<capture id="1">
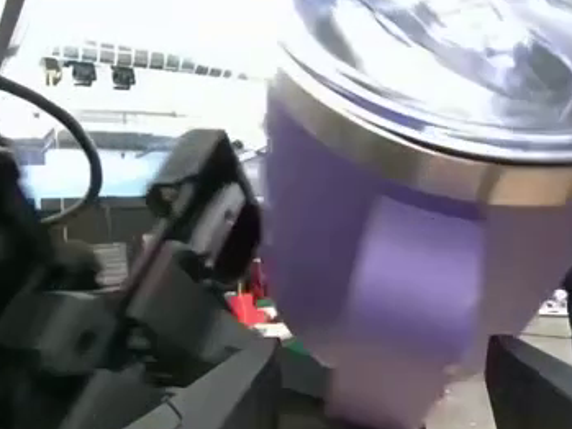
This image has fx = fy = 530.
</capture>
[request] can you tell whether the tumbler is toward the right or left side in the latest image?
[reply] right
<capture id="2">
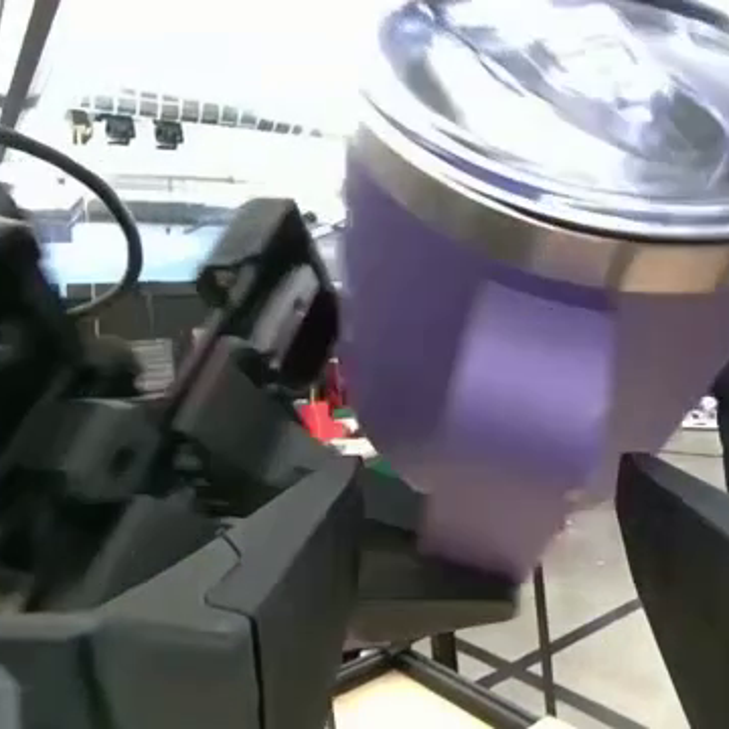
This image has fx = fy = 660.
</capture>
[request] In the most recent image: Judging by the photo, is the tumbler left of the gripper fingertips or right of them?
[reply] right
